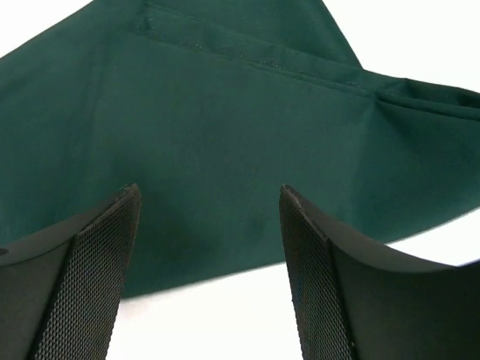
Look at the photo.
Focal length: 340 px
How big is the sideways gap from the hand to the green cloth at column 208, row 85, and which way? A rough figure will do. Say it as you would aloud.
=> left eight millimetres
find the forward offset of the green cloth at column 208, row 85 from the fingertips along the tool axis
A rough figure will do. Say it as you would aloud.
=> one hundred fifty-four millimetres
